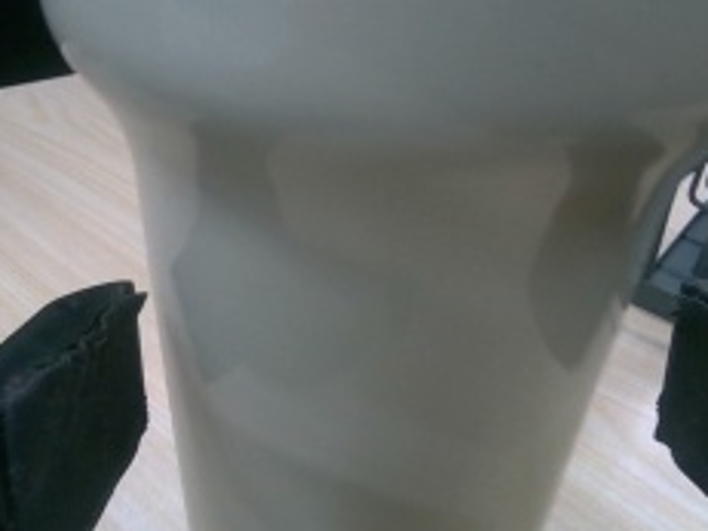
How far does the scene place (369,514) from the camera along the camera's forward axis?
0.322ft

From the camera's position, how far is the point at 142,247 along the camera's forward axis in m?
0.326

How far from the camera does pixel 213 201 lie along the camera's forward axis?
0.076 meters

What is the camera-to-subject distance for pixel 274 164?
2.64 inches

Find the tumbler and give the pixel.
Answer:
[381, 302]

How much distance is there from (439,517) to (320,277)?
47mm

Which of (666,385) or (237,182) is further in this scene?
(666,385)

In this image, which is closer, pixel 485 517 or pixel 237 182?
pixel 237 182

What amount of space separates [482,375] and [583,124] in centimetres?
3.6

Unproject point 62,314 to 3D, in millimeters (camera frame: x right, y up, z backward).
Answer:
(-38, -6, -85)

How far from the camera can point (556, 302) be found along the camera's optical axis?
0.082 metres

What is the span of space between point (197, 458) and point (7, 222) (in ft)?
0.948

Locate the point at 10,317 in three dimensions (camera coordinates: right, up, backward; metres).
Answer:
(-0.139, -0.021, -0.266)

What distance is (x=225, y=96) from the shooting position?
2.44 inches

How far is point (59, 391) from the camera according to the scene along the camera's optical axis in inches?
2.87

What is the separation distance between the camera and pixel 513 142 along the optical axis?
0.062 m

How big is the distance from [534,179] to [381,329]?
25 mm
